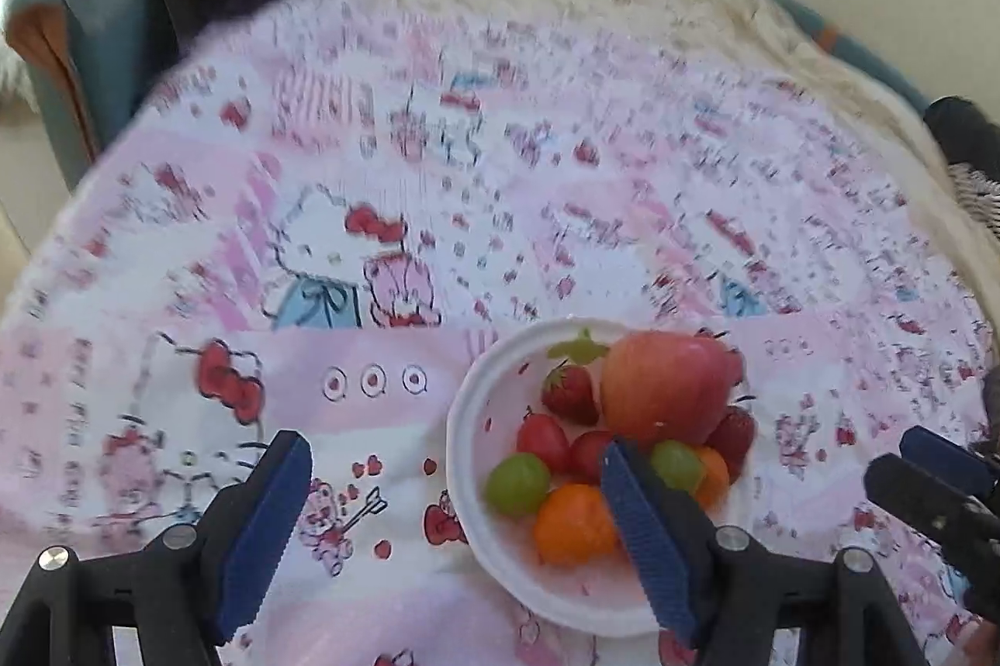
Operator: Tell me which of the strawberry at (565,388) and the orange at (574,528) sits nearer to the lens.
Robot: The orange.
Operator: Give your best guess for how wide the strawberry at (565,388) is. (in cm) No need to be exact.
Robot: 3 centimetres.
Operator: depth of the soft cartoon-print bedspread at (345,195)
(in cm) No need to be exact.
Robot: 35 centimetres.
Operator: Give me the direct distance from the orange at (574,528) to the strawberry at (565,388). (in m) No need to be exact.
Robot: 0.08 metres.
